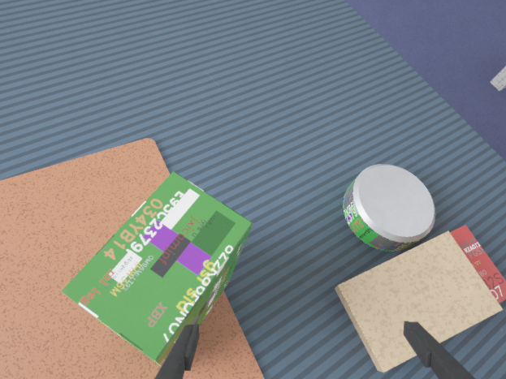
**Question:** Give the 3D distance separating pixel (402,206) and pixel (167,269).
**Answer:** ~25 centimetres.

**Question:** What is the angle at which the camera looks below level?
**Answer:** ~61°.

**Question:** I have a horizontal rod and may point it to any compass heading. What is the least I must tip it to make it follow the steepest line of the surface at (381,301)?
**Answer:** ~15°.

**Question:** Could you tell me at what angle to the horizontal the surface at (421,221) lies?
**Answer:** ~0°.

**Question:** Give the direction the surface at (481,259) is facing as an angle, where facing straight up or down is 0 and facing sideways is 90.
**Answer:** ~0°.

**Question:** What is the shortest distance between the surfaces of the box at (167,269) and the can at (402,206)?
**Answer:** ~13 centimetres.

